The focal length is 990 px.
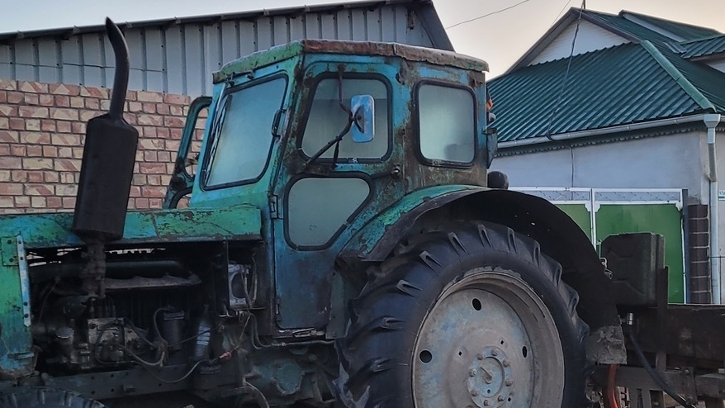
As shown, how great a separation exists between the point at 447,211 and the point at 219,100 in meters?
1.50

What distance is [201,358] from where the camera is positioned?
4793 millimetres

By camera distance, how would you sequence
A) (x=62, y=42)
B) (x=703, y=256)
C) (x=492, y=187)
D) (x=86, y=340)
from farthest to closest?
(x=703, y=256) > (x=62, y=42) > (x=492, y=187) > (x=86, y=340)

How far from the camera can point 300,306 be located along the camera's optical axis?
16.3 ft

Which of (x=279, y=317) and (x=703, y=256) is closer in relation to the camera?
(x=279, y=317)

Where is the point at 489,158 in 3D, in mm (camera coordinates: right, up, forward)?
(735, 262, 5731)

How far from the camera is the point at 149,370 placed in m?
4.67

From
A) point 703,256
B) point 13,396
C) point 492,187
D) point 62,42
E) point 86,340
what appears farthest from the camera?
point 703,256

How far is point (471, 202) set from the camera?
532 cm

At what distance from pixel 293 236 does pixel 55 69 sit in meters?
5.57

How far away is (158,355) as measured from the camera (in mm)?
4666

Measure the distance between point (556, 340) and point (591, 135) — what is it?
991 cm

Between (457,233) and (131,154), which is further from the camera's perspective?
(457,233)

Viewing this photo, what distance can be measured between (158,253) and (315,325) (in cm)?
86

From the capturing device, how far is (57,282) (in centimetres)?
441

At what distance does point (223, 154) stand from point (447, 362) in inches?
67.3

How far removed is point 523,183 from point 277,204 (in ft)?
36.9

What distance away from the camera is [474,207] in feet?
17.6

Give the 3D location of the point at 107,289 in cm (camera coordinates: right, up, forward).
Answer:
(-114, -38, 443)

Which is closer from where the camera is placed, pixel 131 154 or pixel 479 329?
pixel 131 154

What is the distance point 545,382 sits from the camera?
17.6 feet

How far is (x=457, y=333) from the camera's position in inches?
199

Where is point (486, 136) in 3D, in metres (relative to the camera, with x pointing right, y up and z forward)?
(0.72, 0.39, 5.73)
